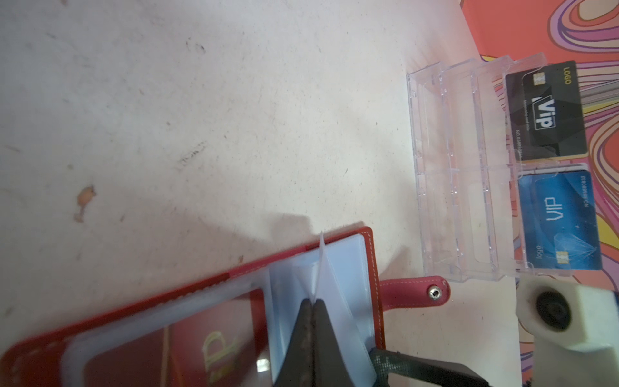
can u tell if the blue VIP card at (557,204) is left or right of gripper Right
Lateral offset, tool tip to the black card at (542,90)? 22.9 cm to the right
What is the depth gap between the gripper fingertips and the blue VIP card at (557,204), along the approach direction only? 11.3 cm
How much does the wrist need to advance for the fingertips to be even with the black card at (542,90)? 16.7 cm
